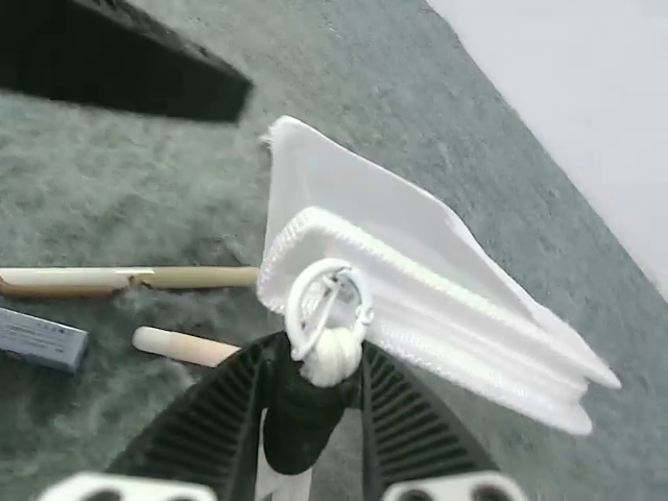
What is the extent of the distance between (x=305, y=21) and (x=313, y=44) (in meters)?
0.023

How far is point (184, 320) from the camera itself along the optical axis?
232mm

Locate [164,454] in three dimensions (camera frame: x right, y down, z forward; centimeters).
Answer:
(-3.1, 3.5, 8.2)

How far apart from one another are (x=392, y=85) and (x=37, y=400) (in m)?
0.317

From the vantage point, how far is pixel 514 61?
41.4 centimetres

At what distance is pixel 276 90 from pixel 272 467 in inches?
10.25

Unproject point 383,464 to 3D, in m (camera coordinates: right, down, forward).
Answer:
(0.007, 0.037, 0.083)

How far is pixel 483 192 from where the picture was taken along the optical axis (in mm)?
374

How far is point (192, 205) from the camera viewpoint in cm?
26.0

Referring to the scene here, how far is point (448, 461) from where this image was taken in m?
0.082

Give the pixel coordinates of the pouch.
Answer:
(418, 281)

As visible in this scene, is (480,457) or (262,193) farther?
(262,193)

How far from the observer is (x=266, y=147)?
298mm

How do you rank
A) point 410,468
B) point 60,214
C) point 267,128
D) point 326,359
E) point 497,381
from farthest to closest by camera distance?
point 267,128, point 60,214, point 497,381, point 326,359, point 410,468

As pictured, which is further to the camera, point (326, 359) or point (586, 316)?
point (586, 316)

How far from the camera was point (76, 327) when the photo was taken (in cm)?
21.1

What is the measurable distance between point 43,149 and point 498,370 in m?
0.240

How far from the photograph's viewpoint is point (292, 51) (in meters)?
0.348
